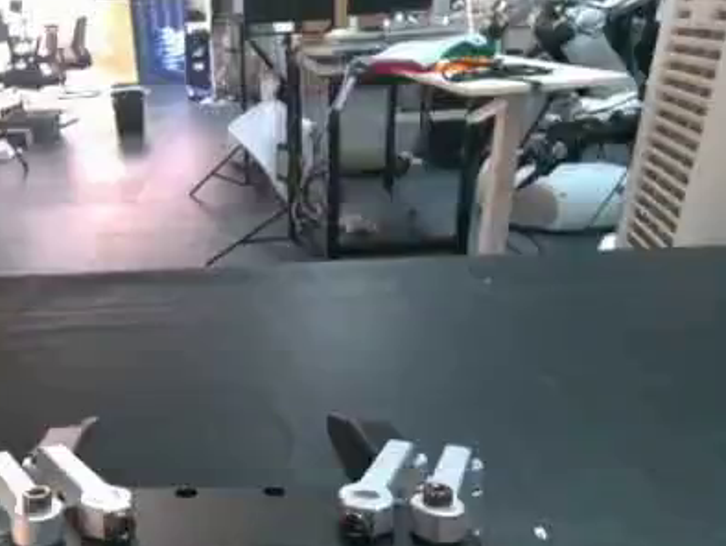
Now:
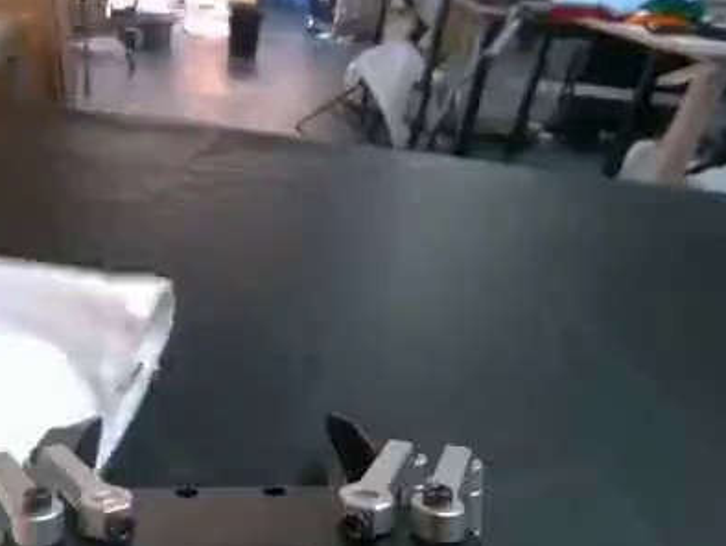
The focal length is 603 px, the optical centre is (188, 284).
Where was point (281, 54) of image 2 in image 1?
[167, 126]
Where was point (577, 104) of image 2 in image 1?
[435, 129]
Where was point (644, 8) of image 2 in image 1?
[444, 57]
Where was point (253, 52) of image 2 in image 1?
[141, 130]
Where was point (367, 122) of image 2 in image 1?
[253, 177]
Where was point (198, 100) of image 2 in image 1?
[95, 187]
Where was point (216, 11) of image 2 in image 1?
[100, 97]
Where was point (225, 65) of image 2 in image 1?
[116, 148]
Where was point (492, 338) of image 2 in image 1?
[232, 463]
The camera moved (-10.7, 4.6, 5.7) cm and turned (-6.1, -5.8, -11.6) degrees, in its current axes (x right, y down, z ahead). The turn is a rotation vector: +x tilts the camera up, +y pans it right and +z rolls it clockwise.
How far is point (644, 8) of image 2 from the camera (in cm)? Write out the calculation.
Match in image 1: (444, 57)
Lens distortion: too large to triangulate
Depth ≈ 142.6 cm
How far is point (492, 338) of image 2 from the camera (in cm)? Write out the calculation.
Match in image 1: (232, 463)
Lens distortion: small
Corrected for the turn = (232, 463) rotated by (6.1, 5.8, 11.6) degrees = (262, 408)
Disparity in x = 262 - 492 = -230 px
Pixels from centre = 262 - 188 = 74 px
Depth = (focal length × move right - pixels from centre × move ahead) / disparity = (603 × (-10.7) - 74 × 5.7) / (-230) = (-6452.1 - 421.8) / (-230) = -6873.9 / (-230) = 29.9 cm
